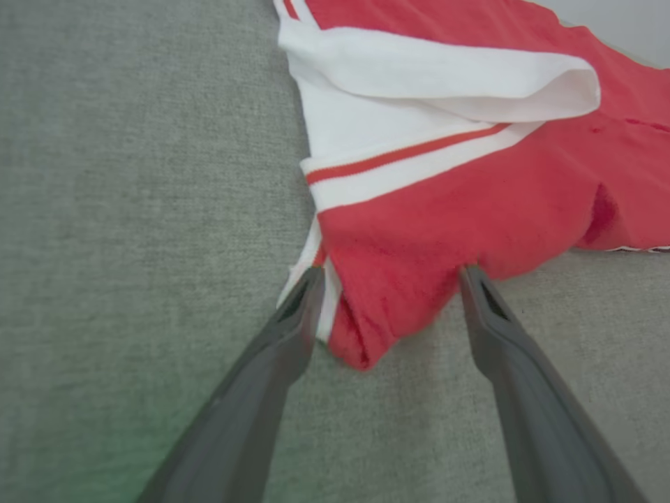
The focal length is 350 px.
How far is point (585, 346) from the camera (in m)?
0.14
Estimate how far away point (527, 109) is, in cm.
14.5
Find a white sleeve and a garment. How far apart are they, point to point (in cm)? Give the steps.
White sleeve: at (488, 84), depth ≈ 13.4 cm
Garment: at (476, 166), depth ≈ 13.8 cm
Offset in the image plane ≈ 3.1 cm
Depth offset = 13.8 - 13.4 = 0.4 cm
Straight-line distance = √(offset in the image plane² + depth offset²) = √(3.1² + 0.4²) = 3.1 cm
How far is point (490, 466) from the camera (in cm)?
10.7
